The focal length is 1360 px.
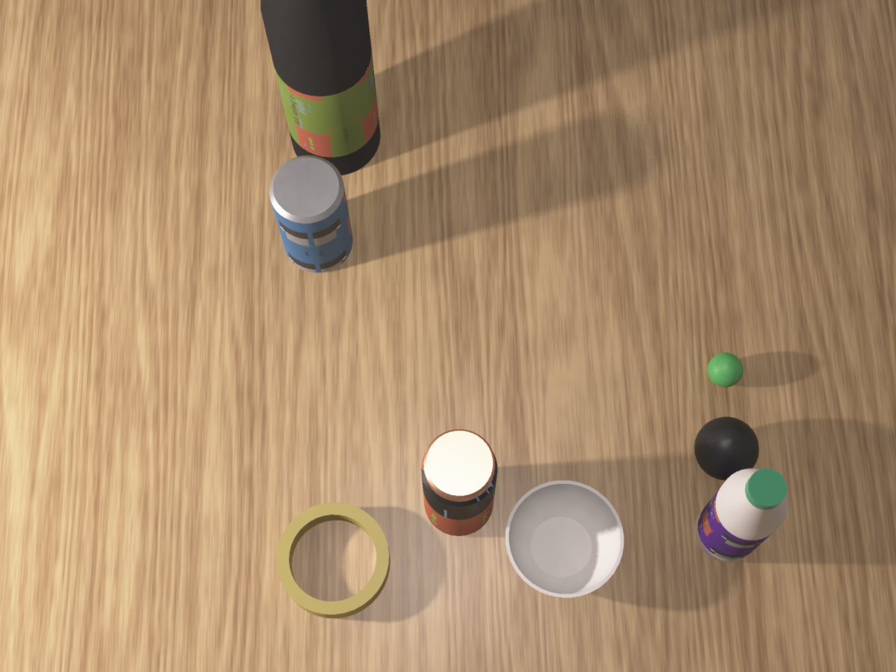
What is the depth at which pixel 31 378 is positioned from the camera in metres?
1.265

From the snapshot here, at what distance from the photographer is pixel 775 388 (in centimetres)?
125.9

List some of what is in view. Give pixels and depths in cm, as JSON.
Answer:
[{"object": "bottle", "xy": [742, 514], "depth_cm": 108.1}, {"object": "ball", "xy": [726, 447], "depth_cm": 118.3}]

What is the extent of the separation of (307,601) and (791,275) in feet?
1.791

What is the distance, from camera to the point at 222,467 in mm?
1236

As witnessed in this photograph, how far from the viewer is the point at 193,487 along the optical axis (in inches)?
48.39

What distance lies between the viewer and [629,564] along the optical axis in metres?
1.205

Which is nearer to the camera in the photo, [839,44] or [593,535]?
[593,535]

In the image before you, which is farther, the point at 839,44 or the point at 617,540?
the point at 839,44

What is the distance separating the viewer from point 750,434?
119.3 centimetres

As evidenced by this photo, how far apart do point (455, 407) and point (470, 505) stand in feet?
0.564

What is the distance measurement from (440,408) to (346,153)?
25.9 centimetres

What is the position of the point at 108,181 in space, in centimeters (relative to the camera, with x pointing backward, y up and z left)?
(-133.3, 15.1, 33.2)

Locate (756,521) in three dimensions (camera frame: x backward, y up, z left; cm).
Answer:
(-107.9, -14.7, -24.5)

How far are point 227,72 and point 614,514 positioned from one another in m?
0.590

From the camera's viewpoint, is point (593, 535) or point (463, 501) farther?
point (593, 535)

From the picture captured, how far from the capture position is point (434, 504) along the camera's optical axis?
3.686 feet

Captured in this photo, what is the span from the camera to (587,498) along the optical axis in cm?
119.7
